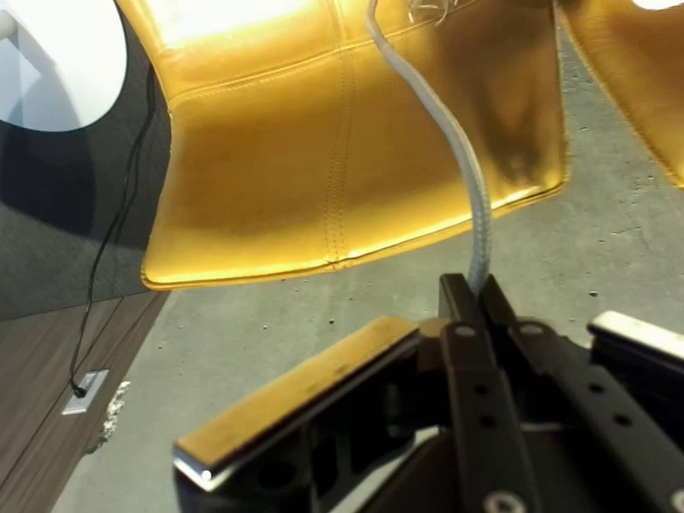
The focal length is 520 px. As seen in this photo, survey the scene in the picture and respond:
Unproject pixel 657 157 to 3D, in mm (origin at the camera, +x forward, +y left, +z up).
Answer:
(345, -217, 69)

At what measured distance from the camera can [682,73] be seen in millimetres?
379

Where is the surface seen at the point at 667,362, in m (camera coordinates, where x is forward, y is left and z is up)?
(0.106, -0.069, -0.022)

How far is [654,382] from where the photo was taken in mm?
109

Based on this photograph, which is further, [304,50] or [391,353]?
[304,50]

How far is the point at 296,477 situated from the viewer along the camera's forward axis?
3.50 inches

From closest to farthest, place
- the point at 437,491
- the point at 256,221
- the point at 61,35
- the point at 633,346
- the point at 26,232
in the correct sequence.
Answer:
the point at 437,491, the point at 633,346, the point at 256,221, the point at 61,35, the point at 26,232

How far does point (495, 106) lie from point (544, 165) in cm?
8.5

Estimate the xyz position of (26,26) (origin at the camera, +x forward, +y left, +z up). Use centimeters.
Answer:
(135.8, 78.0, 57.2)

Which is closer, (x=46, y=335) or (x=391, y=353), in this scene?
(x=391, y=353)

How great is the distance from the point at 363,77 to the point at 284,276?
23.5 centimetres

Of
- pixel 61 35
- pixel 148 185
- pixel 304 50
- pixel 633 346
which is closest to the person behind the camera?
pixel 633 346

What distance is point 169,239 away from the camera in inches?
18.30

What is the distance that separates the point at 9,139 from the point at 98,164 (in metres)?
0.25

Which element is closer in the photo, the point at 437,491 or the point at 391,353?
the point at 437,491

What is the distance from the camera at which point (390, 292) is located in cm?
51.6

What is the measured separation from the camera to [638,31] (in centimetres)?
42.0

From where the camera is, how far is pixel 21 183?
1.68 metres

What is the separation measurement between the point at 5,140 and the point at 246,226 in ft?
4.87

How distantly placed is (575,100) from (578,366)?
63.8 cm

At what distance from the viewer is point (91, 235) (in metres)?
1.78

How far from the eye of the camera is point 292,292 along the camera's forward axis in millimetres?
572

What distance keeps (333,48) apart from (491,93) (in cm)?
20.9
